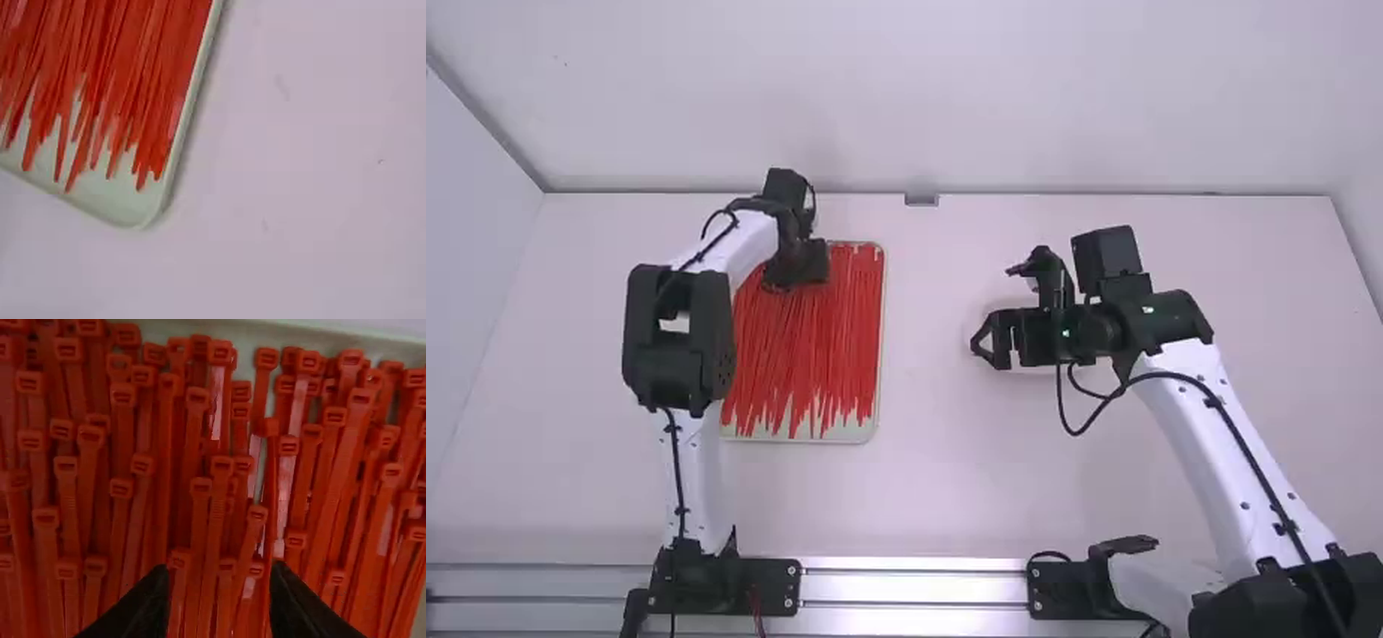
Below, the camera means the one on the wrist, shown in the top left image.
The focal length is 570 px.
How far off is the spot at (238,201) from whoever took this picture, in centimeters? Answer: The depth is 34.6 centimeters.
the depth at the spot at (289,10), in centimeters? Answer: Maybe 32.9 centimeters.
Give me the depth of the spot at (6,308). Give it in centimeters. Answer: Close to 45.5 centimeters.
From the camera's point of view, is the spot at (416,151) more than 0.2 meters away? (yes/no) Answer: yes
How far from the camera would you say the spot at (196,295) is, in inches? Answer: Around 14.2 inches.
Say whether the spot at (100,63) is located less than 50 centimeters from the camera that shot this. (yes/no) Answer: yes
